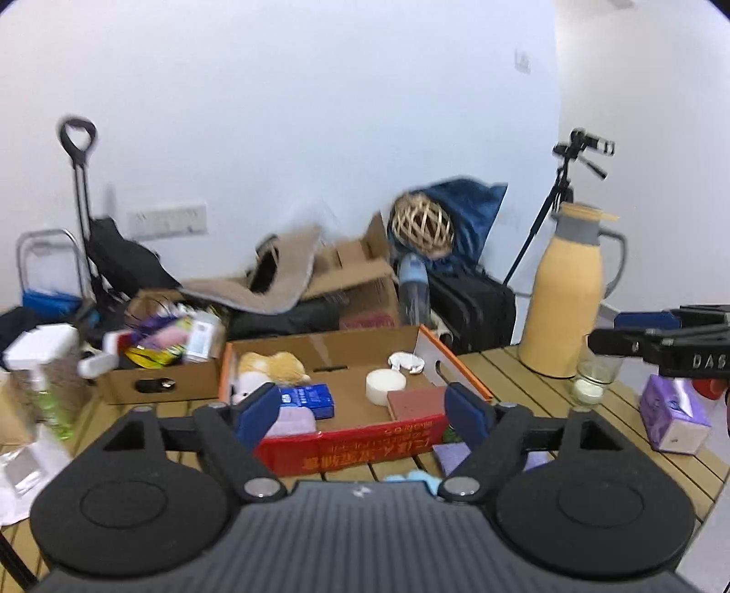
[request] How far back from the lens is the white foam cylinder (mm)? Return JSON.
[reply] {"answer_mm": 470}
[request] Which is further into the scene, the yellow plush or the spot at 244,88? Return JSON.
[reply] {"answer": "spot at 244,88"}
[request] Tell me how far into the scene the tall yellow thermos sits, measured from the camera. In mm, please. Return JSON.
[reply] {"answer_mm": 492}
